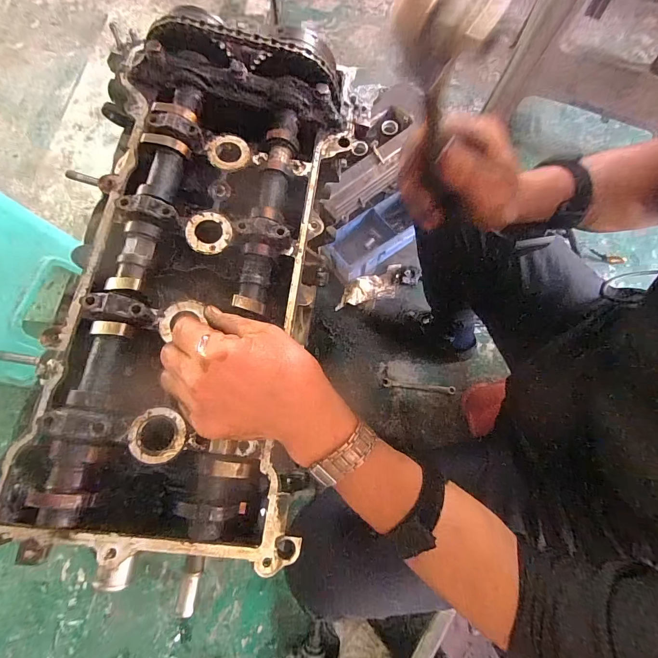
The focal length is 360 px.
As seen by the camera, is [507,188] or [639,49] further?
[639,49]

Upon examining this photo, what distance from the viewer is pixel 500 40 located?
1.116 metres

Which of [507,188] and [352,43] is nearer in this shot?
[507,188]

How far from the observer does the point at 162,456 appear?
268 mm

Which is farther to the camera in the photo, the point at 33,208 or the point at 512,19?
the point at 512,19

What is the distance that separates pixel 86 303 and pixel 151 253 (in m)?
0.062

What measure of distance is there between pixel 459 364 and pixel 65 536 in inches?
29.16

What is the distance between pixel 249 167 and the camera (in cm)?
34.8

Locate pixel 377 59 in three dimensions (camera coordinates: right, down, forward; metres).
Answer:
(0.146, -0.814, 1.085)

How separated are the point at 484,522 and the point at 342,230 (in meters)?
0.701

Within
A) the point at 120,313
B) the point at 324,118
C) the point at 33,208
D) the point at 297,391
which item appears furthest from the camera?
the point at 33,208

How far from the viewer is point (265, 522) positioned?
0.269 meters

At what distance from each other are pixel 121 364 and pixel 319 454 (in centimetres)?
16.8

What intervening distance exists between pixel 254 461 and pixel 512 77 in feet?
3.411

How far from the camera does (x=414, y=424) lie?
0.770 meters

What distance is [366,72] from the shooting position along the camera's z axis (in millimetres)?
1073

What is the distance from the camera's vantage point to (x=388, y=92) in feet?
2.681

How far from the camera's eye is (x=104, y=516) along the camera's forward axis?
255mm

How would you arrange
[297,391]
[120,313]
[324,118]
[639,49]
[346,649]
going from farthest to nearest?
[639,49], [346,649], [324,118], [120,313], [297,391]

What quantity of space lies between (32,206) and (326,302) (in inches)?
34.53

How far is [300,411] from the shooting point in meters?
0.243

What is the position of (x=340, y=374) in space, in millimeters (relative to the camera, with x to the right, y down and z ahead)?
(27, 102, 808)

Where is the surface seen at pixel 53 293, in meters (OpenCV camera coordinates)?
(-0.681, -0.089, 0.889)
